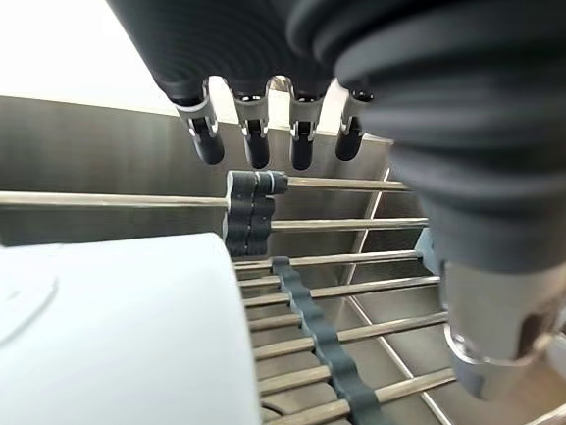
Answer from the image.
how far away is the spot at (x=261, y=129) from the spot at (x=352, y=127)
(in mm) Leave out the unit.
53
How far is the spot at (x=520, y=299) located from the spot at (x=261, y=182) (mm)? Leave out the unit.
155
Range to the spot at (x=528, y=350) (mm)? Leave out the unit.
68
Which is closer: the spot at (x=261, y=129), the spot at (x=403, y=103)?
spot at (x=403, y=103)
Along the viewing direction, how far away is the spot at (x=520, y=299) (mm)? Leave out the unit.
58
